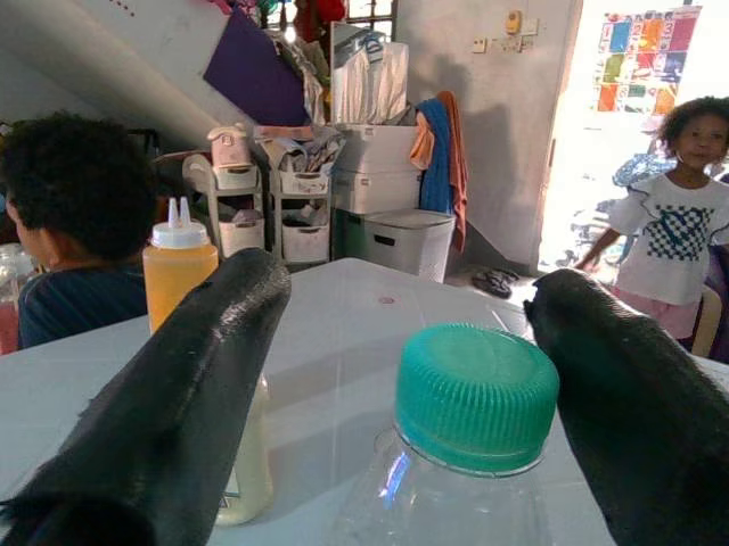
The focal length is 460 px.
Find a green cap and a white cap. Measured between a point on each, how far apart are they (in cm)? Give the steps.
Green cap: at (476, 389), depth ~ 7.4 cm
White cap: at (180, 232), depth ~ 34.3 cm
Difference in the image plane ~ 16.0 cm
Depth difference = 34.3 - 7.4 = 26.9 cm
Total distance = sqrt(difference in the image plane**2 + depth difference**2) = sqrt(16.0**2 + 26.9**2) = 31.3 cm
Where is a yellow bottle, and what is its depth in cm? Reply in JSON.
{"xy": [180, 258], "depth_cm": 33.4}
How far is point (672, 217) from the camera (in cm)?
136.3
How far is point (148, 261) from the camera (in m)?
0.335
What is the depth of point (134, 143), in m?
0.698
